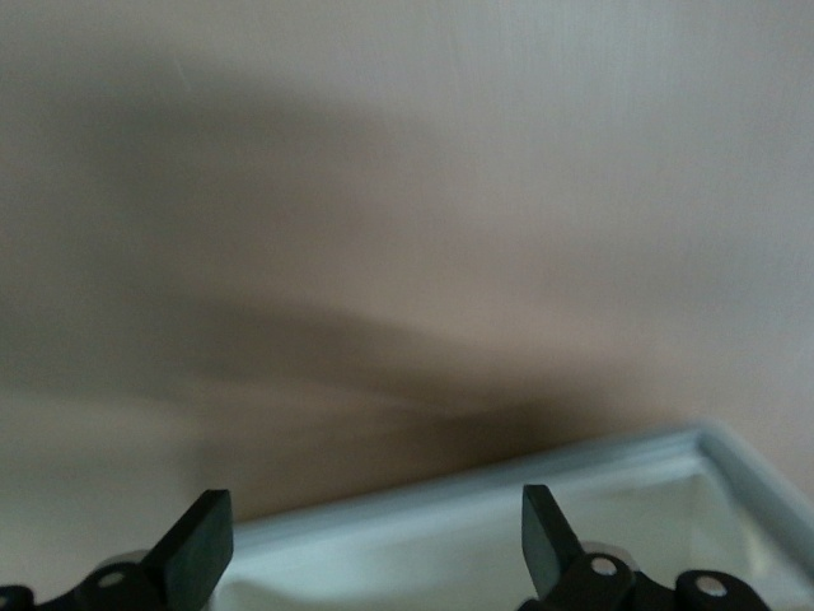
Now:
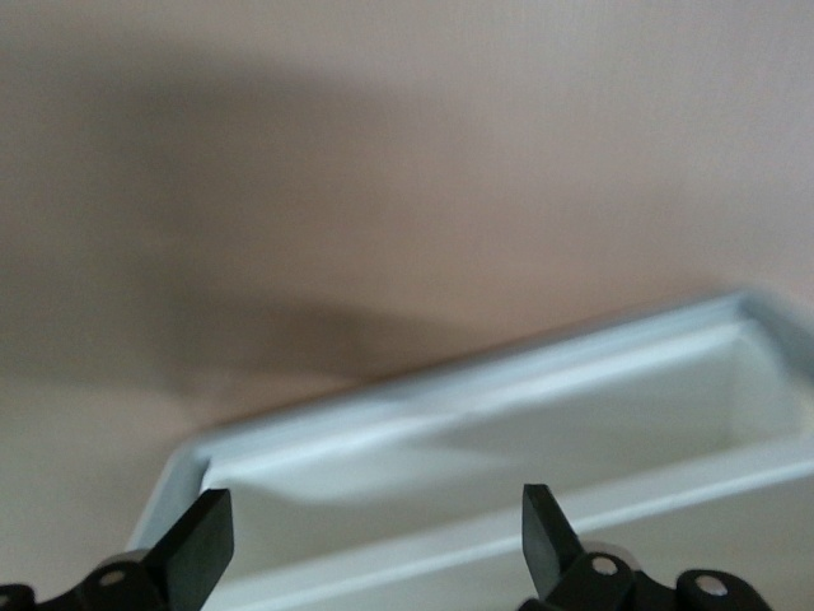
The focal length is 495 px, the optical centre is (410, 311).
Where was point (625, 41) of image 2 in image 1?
[605, 239]
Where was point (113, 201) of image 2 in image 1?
[158, 340]
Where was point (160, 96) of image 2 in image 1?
[212, 262]
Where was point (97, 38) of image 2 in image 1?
[166, 218]
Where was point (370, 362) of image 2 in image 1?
[372, 477]
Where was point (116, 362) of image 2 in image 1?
[138, 470]
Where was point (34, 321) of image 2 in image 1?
[68, 434]
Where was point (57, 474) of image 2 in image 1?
[63, 567]
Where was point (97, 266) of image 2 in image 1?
[134, 391]
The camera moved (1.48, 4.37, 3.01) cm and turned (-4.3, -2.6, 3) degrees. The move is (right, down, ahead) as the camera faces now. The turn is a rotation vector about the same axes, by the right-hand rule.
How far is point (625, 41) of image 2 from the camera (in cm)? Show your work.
Match in image 1: (605, 239)
Lens distortion: small
With the camera's turn undone = (605, 239) rotated by (4.3, 2.6, -3) degrees = (629, 188)
Disparity in y = 188 − 41 = 147 px
Pixels from centre = 188 − 311 = -123 px
Depth = (focal length × move down − pixels from centre × move ahead) ÷ disparity = (495 × 4.37 − (-123) × 3.01) ÷ 147 = (2163.15 − (-370.23)) ÷ 147 = 2533.38 ÷ 147 = 17.2 cm
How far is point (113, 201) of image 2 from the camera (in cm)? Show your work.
Match in image 1: (158, 340)
Lens distortion: small
With the camera's turn undone = (158, 340) rotated by (4.3, 2.6, -3) degrees = (187, 315)
Disparity in y = 315 − 201 = 114 px
Pixels from centre = 315 − 311 = 4 px
Depth = (focal length × move down − pixels from centre × move ahead) ÷ disparity = (495 × 4.37 − 4 × 3.01) ÷ 114 = (2163.15 − 12.04) ÷ 114 = 2151.11 ÷ 114 = 18.9 cm
